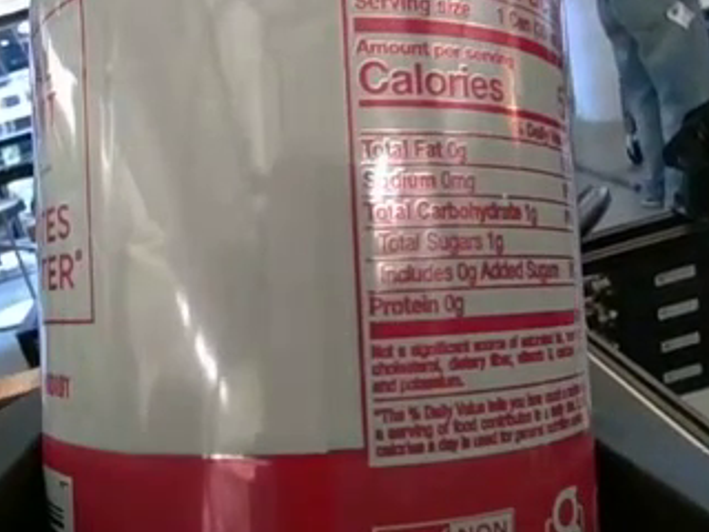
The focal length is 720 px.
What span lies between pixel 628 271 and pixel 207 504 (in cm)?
84.0

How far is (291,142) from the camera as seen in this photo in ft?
0.229

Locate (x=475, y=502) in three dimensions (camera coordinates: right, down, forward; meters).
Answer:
(0.011, 0.022, 0.069)

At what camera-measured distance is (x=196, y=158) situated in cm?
7.0

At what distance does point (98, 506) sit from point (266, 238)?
0.032m

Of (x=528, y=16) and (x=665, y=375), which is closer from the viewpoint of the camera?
(x=528, y=16)

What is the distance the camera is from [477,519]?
0.069 m

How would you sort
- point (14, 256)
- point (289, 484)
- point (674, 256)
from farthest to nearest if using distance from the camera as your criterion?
point (14, 256)
point (674, 256)
point (289, 484)

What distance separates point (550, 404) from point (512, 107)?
0.102 feet

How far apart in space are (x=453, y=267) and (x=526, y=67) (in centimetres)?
2.5

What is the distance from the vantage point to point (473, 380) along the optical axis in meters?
0.071

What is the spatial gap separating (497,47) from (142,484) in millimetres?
58

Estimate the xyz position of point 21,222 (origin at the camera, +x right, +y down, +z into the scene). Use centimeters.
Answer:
(-221.6, -29.1, 450.4)

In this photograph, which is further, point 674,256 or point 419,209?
point 674,256

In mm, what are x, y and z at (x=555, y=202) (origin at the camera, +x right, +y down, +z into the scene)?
(21, -7, 82)

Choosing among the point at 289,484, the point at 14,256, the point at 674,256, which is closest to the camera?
the point at 289,484

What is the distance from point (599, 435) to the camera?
0.088 meters

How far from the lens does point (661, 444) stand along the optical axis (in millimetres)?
86

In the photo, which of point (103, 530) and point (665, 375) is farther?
point (665, 375)

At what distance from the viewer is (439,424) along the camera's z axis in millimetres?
69

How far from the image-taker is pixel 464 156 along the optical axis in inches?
2.92

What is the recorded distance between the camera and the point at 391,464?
0.219 ft

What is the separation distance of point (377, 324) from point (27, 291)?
187.02 inches
